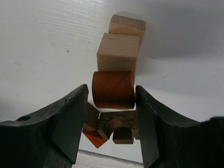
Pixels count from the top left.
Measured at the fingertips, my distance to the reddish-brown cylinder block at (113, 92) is 25 millimetres.
